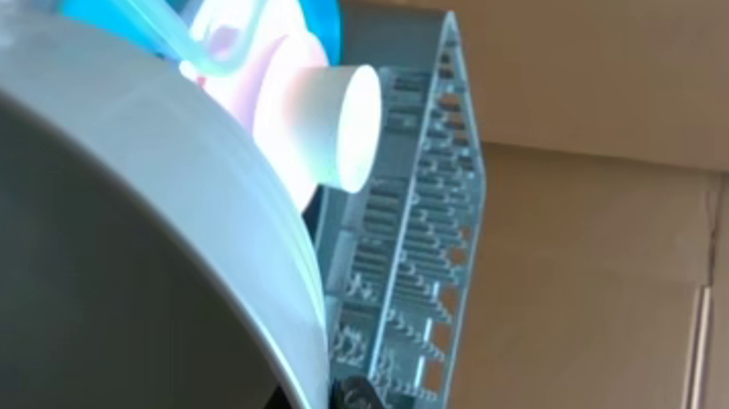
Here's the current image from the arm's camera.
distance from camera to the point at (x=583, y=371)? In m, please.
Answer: 1.105 m.
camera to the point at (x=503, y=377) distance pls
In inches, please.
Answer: Looks like 44.5 in.
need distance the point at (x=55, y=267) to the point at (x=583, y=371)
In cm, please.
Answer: Around 108.6 cm.
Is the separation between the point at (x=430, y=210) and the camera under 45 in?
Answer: Yes
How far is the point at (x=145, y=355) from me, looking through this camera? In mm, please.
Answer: The point at (x=145, y=355) sits about 139 mm away.
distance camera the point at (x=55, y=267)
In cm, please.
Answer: About 13.5 cm.
